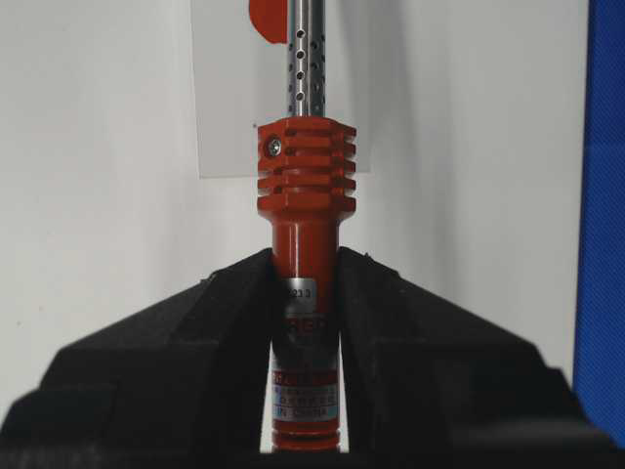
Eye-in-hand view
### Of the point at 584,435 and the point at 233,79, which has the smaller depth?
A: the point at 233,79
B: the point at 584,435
B

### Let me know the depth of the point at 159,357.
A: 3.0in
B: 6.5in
A

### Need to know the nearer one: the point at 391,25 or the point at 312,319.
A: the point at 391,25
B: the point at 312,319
B

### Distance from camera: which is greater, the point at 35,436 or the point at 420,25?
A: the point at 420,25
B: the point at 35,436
A

